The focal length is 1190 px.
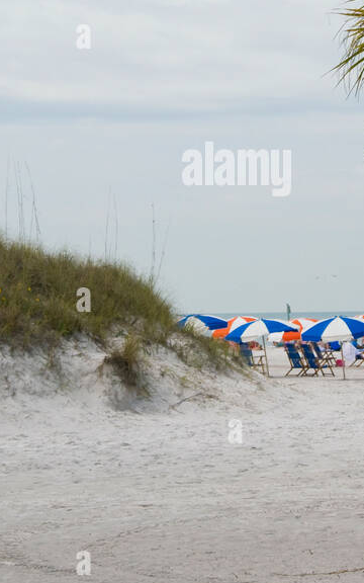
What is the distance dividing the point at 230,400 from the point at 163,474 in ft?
23.7

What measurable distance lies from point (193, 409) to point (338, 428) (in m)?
3.14

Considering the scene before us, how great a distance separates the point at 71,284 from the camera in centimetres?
2453

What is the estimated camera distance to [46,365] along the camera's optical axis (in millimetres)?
22001

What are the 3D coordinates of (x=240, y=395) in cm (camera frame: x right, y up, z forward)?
(116, -204, 2362)

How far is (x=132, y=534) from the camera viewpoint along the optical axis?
1165 cm

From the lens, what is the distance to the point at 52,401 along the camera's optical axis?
69.9 feet

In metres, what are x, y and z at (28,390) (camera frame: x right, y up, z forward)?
(-2.71, -1.74, 21.35)

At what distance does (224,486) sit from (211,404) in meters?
7.81

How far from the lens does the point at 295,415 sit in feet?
73.3

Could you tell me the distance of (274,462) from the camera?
659 inches

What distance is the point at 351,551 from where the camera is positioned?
10.5 m

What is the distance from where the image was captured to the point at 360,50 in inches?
369

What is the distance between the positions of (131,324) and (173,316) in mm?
1498

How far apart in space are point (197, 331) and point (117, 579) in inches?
626

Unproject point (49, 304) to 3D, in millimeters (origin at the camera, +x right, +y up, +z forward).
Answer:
(-2566, -235, 23172)

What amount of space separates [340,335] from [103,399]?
14.0 meters

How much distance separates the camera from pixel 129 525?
479 inches
